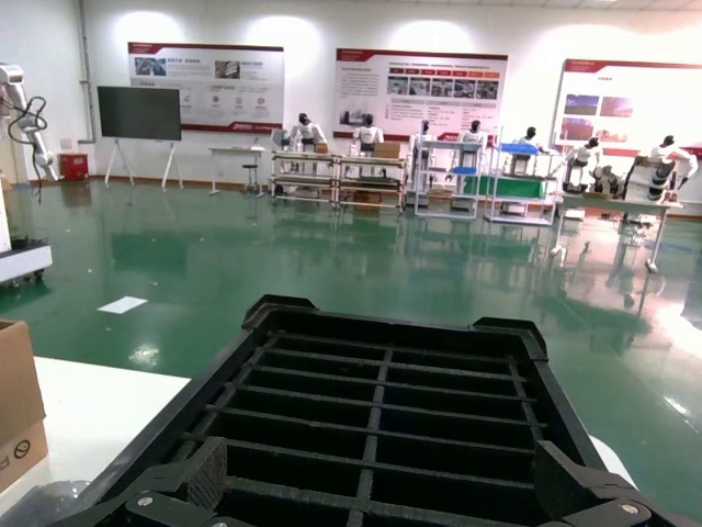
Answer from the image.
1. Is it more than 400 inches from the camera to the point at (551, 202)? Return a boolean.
False
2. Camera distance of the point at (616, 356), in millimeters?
2320
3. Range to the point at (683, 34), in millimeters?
5186
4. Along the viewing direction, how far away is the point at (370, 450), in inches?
13.4
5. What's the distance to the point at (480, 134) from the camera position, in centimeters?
550.6
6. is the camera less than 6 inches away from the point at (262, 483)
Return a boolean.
False
